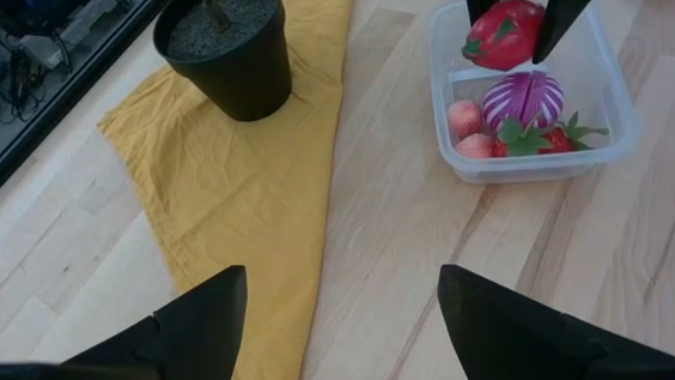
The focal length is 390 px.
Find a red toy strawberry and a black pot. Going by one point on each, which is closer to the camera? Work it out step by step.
Red toy strawberry: pixel (503, 35), depth ≈ 26.6 cm
Black pot: pixel (242, 77), depth ≈ 33.4 cm
Comparison: 26.6 < 33.4
Closer: red toy strawberry
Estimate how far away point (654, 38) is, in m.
0.32
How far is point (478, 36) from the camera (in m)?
0.27
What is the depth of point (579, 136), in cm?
26.9
